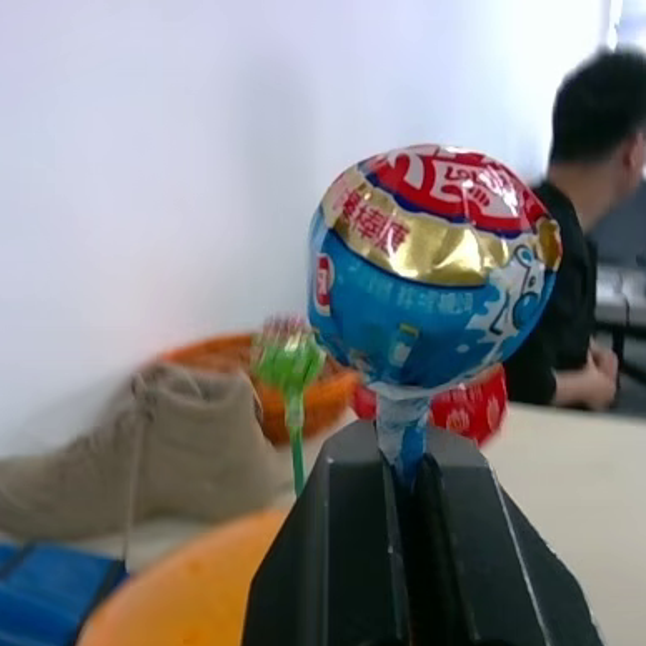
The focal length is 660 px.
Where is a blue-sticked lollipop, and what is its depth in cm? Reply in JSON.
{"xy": [433, 248], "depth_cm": 7.5}
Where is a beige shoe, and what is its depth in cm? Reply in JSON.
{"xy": [185, 450], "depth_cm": 56.1}
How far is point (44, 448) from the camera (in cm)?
65.2
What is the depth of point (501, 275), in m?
0.076
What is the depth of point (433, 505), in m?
0.075
